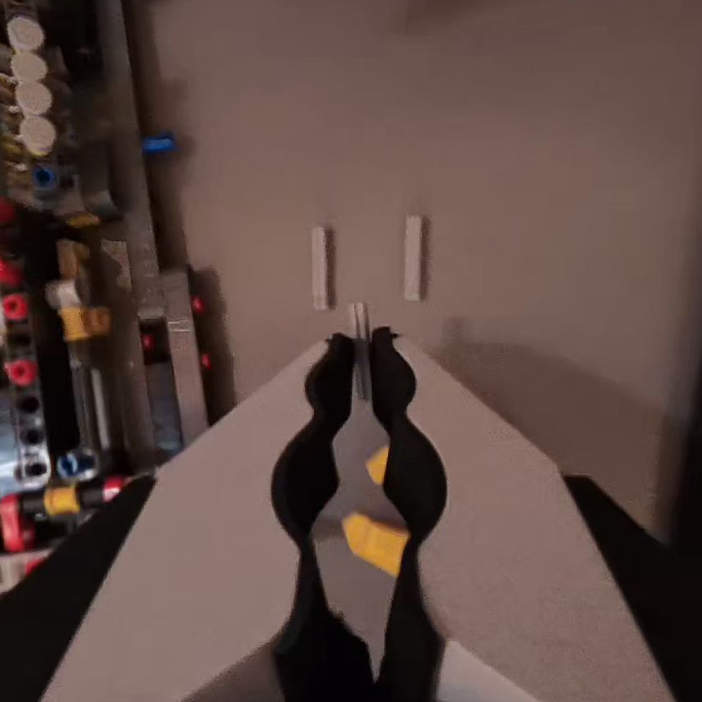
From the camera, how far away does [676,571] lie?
0.078 m

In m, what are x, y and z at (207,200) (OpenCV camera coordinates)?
(-0.041, -0.042, 0.200)

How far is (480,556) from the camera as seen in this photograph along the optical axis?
0.080 m

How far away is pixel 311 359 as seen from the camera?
12.6cm

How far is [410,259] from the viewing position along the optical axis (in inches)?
7.38

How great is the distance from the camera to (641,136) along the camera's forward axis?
0.186m

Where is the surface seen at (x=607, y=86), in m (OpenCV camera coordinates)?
(0.072, -0.072, 0.189)

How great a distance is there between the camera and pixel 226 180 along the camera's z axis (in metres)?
0.200

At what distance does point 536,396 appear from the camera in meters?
0.180

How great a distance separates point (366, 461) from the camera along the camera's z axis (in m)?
0.184

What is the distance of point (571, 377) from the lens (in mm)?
179
